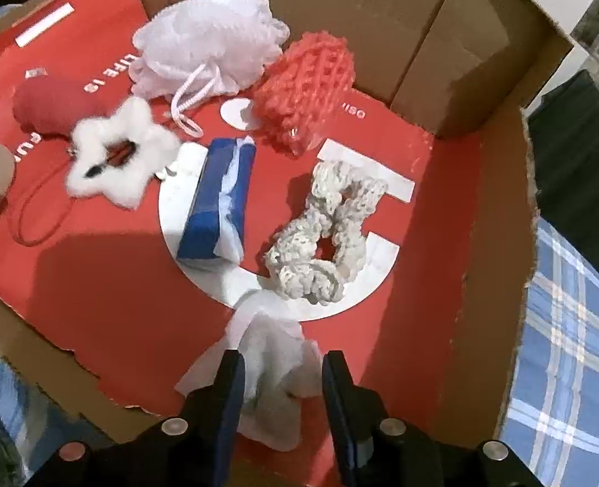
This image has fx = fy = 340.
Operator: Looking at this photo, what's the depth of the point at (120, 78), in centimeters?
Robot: The depth is 21.4 cm.
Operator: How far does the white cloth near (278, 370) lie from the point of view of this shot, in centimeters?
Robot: Close to 13.0 cm.
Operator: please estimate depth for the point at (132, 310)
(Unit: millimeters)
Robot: I'd say 140 mm.
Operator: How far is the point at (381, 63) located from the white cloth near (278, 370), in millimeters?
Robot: My estimate is 218 mm.
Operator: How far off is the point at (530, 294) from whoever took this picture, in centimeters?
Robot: I'd say 20.7 cm.
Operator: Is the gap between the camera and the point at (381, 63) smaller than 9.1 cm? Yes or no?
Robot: No
